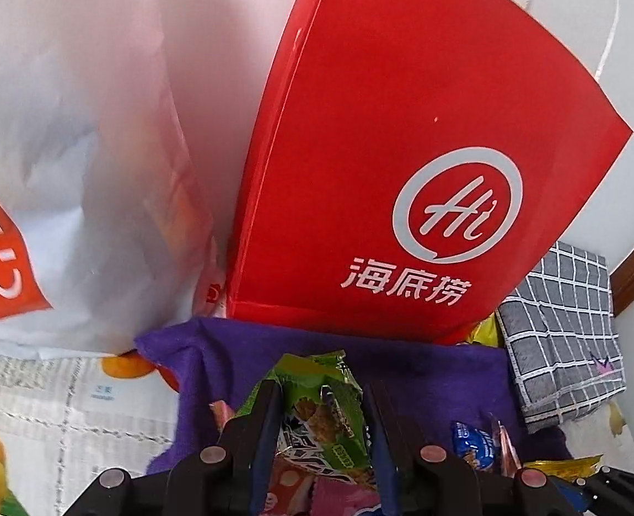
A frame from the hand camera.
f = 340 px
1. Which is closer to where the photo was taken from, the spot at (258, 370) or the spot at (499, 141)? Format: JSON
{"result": "spot at (499, 141)"}
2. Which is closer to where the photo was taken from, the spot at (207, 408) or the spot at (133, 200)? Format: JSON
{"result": "spot at (133, 200)"}
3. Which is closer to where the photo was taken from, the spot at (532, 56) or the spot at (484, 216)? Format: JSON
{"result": "spot at (532, 56)"}
